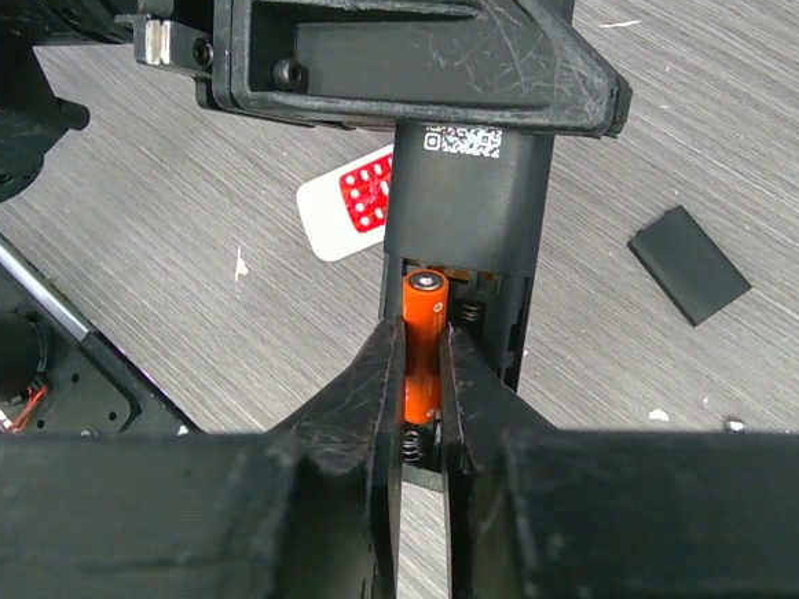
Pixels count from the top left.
| the black battery cover at (689, 264) width across (cm) | 3.9 |
| closer: the black remote control at (462, 201) or the black battery cover at (689, 264) | black remote control |
| the black battery cover at (689, 264) maximum length (cm) | 6.1 |
| depth to the orange battery at (425, 308) (cm) | 13.1 |
